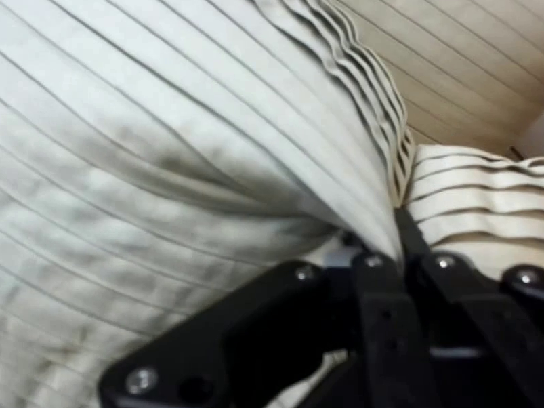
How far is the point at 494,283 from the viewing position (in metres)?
0.12

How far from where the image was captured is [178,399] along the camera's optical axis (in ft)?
0.28

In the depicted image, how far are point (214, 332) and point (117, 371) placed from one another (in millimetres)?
19

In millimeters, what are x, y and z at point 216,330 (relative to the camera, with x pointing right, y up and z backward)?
(-11, -25, -100)

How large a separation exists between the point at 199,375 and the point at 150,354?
0.036 ft

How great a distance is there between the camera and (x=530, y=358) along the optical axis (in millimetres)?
84

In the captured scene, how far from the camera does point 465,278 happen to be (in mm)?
120

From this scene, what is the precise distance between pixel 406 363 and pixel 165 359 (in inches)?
1.69

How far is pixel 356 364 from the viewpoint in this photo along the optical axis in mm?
89

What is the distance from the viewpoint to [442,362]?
0.09m

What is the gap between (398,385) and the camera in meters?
0.08

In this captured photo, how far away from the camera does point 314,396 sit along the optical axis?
86 mm

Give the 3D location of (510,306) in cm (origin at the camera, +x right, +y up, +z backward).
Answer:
(4.8, -2.1, -10.0)

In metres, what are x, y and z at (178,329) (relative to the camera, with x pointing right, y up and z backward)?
(-0.019, -0.025, -0.102)

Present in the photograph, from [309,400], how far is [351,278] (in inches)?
1.64

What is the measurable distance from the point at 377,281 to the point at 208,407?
0.167ft

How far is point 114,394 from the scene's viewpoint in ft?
0.27
